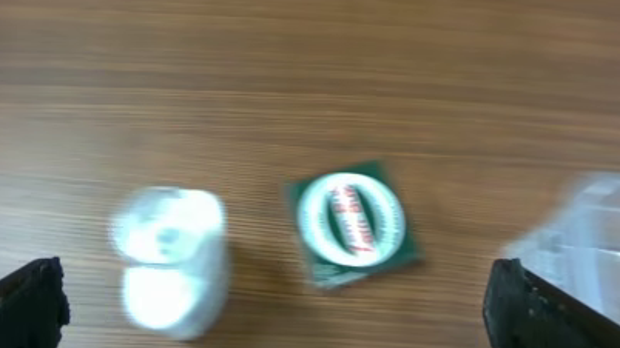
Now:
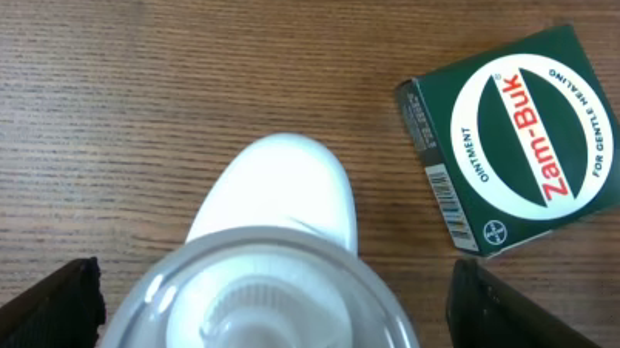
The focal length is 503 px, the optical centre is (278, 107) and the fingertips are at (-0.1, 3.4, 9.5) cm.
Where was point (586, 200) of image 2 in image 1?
[385, 257]
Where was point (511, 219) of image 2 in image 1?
[336, 264]
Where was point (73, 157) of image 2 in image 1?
[79, 220]
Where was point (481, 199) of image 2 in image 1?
[318, 252]
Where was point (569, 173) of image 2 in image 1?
[377, 241]
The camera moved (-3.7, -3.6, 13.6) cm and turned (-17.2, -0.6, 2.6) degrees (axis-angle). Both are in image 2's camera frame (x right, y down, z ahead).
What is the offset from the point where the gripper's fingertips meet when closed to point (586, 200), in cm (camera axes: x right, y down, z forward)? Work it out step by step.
Match in image 1: (385, 257)
Lens distortion: small
With the camera's turn undone = (385, 257) rotated by (17.2, 0.6, -2.6) degrees = (389, 97)
Shift in x = 389 − 586 = -197 px
Pixels from centre = 389 − 278 = 111 px
Depth = (focal length × move right − pixels from centre × move ahead) ÷ shift = (503 × (-3.7) − 111 × 13.6) ÷ (-197) = (-1861.1 − 1509.6) ÷ (-197) = -3370.7 ÷ (-197) = 17.1 cm
Right of the camera = (x − centre x) × depth ÷ focal length = (586 − 278) × 17.1 ÷ 503 = 10.5 cm
Down from the camera = (y − centre y) × depth ÷ focal length = (200 − 107) × 17.1 ÷ 503 = 3.2 cm
From the fingertips = (right, down, depth) − fingertips = (10.5, 3.2, 17.1) − (-0.1, 3.4, 9.5) = (10.6, -0.2, 7.6) cm
Is that point where the fingertips would close? no
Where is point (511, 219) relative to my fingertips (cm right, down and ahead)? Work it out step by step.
Match in image 1: (336, 264)
Lens distortion: small
With the camera's turn undone = (336, 264) rotated by (17.2, 0.6, -2.6) degrees = (342, 106)
Shift in x = 342 − 511 = -169 px
Pixels from centre = 342 − 278 = 64 px
Depth = (focal length × move right − pixels from centre × move ahead) ÷ shift = (503 × (-3.7) − 64 × 13.6) ÷ (-169) = (-1861.1 − 870.4) ÷ (-169) = -2731.5 ÷ (-169) = 16.2 cm
Right of the camera = (x − centre x) × depth ÷ focal length = (511 − 278) × 16.2 ÷ 503 = 7.5 cm
Down from the camera = (y − centre y) × depth ÷ focal length = (219 − 107) × 16.2 ÷ 503 = 3.6 cm
From the fingertips = (right, down, depth) − fingertips = (7.5, 3.6, 16.2) − (-0.1, 3.4, 9.5) = (7.6, 0.2, 6.7) cm
Is that point where the fingertips would close? no
